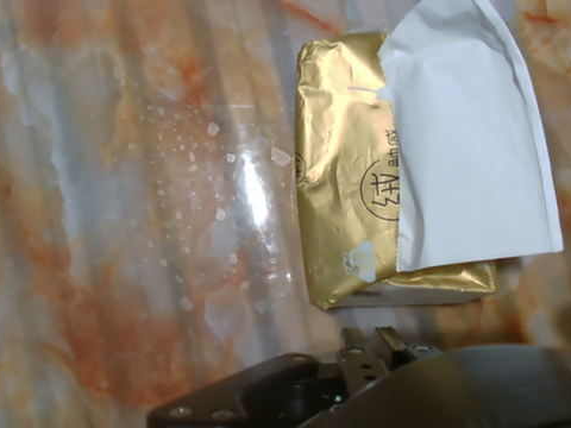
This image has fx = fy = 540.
**Is the spot at pixel 217,100 or the spot at pixel 389,164 the nearer one? Tell me briefly.**
The spot at pixel 389,164 is the nearer one.

**How far into the scene is the spot at pixel 537,130, counting from the camera? Tell me briefly.**
It's 238 mm away.

**Depth of the spot at pixel 144,316 minus depth of the spot at pixel 399,188? Tell me briefly.**
By about 56 mm.

**Camera distance of the spot at pixel 230,296? Tell me briefly.**
It's about 314 mm away.

